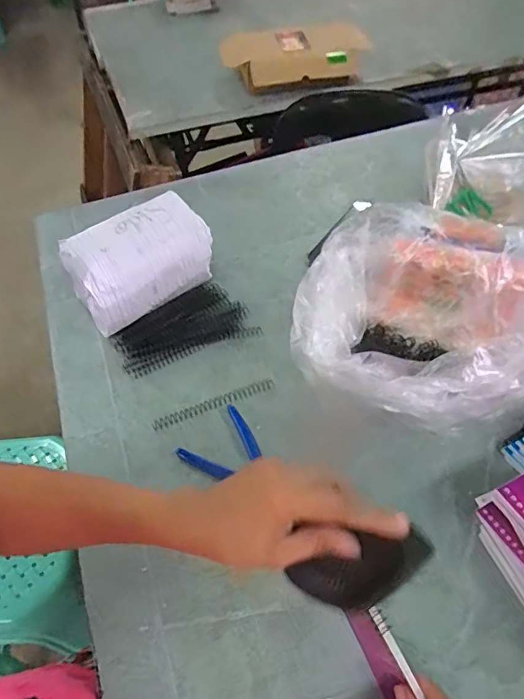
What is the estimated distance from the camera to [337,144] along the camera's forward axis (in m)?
0.94

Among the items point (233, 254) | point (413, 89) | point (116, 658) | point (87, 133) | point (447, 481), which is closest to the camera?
point (116, 658)

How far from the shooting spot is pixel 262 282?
2.368ft

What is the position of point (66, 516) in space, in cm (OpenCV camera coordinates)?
(-14.1, 12.0, 32.6)

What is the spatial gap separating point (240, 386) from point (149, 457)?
0.14m

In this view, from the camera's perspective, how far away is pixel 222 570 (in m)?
0.45

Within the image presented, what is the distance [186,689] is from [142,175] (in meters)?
1.19

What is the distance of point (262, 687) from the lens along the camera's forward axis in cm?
38.3

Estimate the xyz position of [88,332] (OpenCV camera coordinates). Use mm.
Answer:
(-239, -22, 648)

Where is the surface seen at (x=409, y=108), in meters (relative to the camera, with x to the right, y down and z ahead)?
(0.389, -0.638, 1.381)

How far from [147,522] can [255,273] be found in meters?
0.49

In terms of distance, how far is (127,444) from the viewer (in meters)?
0.54

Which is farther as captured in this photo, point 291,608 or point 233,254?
point 233,254

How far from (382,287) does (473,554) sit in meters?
0.32

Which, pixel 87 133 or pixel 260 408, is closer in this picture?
pixel 260 408

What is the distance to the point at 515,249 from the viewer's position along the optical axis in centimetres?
52.7

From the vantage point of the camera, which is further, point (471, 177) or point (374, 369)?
point (471, 177)

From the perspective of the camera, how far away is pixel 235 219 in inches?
34.03

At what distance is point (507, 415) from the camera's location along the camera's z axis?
55.3 centimetres

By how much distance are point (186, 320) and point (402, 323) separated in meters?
0.28

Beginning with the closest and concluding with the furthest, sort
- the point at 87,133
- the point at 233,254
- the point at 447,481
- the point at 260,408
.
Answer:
1. the point at 447,481
2. the point at 260,408
3. the point at 233,254
4. the point at 87,133

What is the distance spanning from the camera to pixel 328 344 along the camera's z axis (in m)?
0.51

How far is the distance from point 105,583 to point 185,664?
10.7 centimetres
